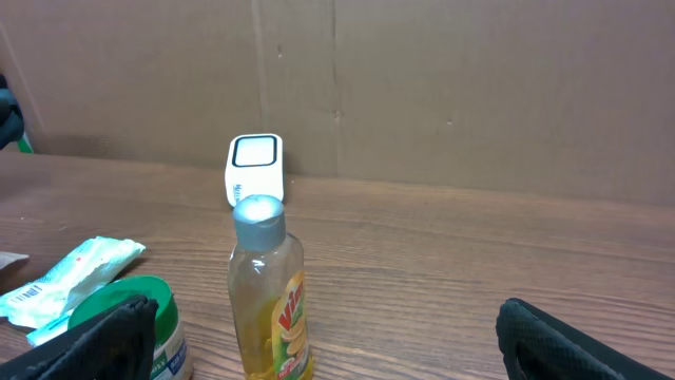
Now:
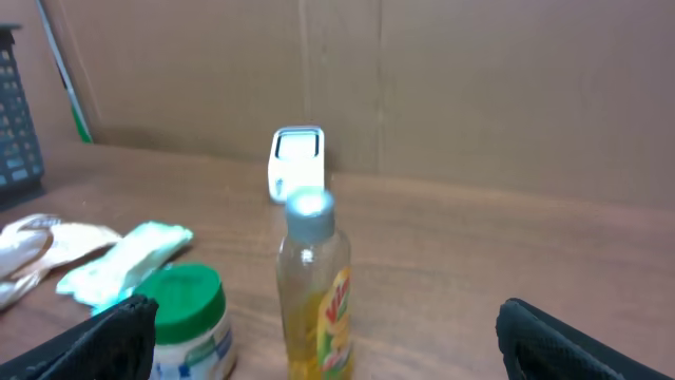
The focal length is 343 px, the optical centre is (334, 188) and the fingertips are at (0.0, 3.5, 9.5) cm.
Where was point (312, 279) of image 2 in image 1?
[264, 286]
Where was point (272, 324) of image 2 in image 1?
[231, 334]
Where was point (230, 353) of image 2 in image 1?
[185, 367]
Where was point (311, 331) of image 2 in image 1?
[267, 339]
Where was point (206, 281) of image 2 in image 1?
[155, 294]
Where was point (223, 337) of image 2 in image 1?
[176, 351]
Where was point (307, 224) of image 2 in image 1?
[256, 231]
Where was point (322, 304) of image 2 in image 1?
[275, 311]
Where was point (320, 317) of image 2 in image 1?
[273, 324]
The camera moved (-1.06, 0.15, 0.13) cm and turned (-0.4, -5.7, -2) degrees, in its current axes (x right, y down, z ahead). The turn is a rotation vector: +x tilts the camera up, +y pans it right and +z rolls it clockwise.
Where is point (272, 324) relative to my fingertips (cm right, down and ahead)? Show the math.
Match in image 1: (231, 334)
Lens distortion: small
Without the rotation = (231, 334) rotated by (0.4, 5.7, 2) degrees = (263, 325)
Shift in x = 263 - 272 = -9 px, too small to triangulate
Depth by eye ≈ 33.1 cm
Right of the camera = (x - centre x) * depth / focal length = (272 - 334) * 33.1 / 343 = -6.0 cm
Down from the camera = (y - centre y) * depth / focal length = (324 - 188) * 33.1 / 343 = 13.1 cm
From the fingertips = (right, down, depth) - fingertips = (-6.0, 13.1, 33.1) - (0.0, 3.5, 9.5) = (-6.0, 9.6, 23.6) cm
Would the fingertips close on that exact spot? no
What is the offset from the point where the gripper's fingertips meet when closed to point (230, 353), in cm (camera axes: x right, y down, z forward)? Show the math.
Match in image 1: (185, 367)
Lens distortion: small, but the shift is too small to rely on once the turn is undone
Depth by eye ≈ 27.9 cm
Right of the camera = (x - centre x) * depth / focal length = (230 - 334) * 27.9 / 343 = -8.5 cm
Down from the camera = (y - centre y) * depth / focal length = (353 - 188) * 27.9 / 343 = 13.4 cm
From the fingertips = (right, down, depth) - fingertips = (-8.5, 13.4, 27.9) - (0.0, 3.5, 9.5) = (-8.5, 9.9, 18.4) cm
Would the fingertips close on that exact spot? no
